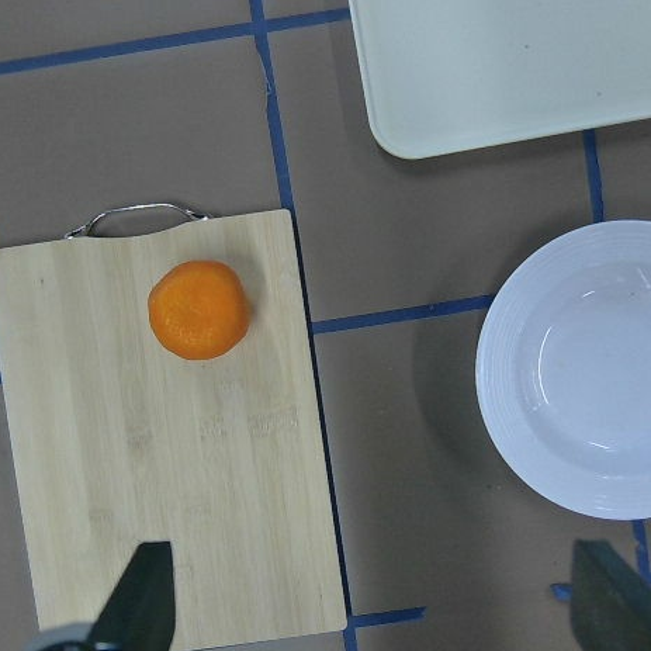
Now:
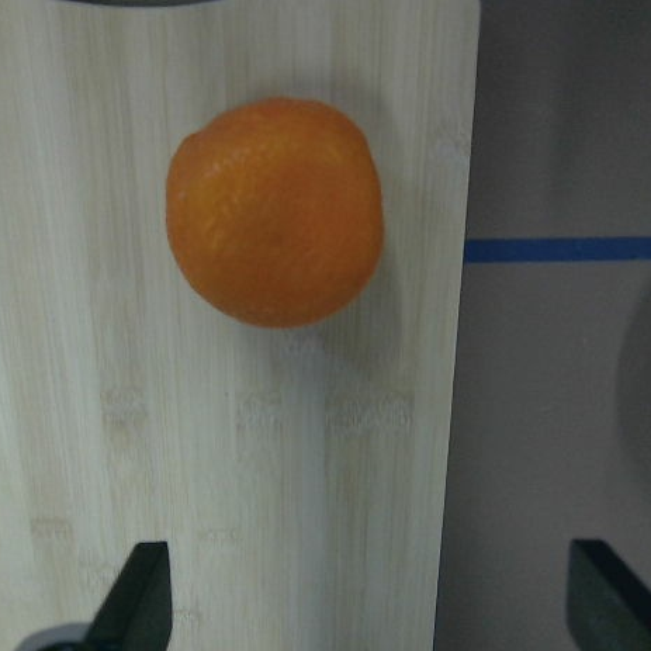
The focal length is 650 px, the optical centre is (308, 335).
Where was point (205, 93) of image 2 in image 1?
[168, 267]
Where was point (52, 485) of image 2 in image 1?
[101, 487]
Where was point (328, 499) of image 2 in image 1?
[258, 478]
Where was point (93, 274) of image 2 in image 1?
[120, 361]
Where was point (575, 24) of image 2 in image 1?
[335, 214]
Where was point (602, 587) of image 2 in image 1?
on the gripper
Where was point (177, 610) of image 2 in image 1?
[178, 567]
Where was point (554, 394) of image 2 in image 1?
[374, 398]
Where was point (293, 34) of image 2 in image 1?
[205, 236]
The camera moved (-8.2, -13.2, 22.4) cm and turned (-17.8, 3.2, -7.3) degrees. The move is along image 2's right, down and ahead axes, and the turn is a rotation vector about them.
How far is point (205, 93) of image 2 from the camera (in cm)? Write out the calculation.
Match in image 1: (168, 267)
Lens distortion: small
Without the rotation = (168, 267) rotated by (17.8, -3.2, 7.3) degrees = (139, 24)
Shift in y = 24 - 93 = -69 px
Pixels from centre = 24 - 335 = -311 px
Depth = (focal length · move down - pixels from centre · move ahead) / shift = (650 · (-13.2) - (-311) · 22.4) / (-69) = (-8580 - (-6966.4)) / (-69) = -1613.6 / (-69) = 23.4 cm
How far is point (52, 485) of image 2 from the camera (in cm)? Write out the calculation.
Match in image 1: (101, 487)
Lens distortion: small
Without the rotation = (101, 487) rotated by (17.8, -3.2, 7.3) degrees = (59, 254)
Shift in y = 254 - 485 = -231 px
Pixels from centre = 254 - 335 = -81 px
Depth = (focal length · move down - pixels from centre · move ahead) / shift = (650 · (-13.2) - (-81) · 22.4) / (-231) = (-8580 - (-1814.4)) / (-231) = -6765.6 / (-231) = 29.3 cm
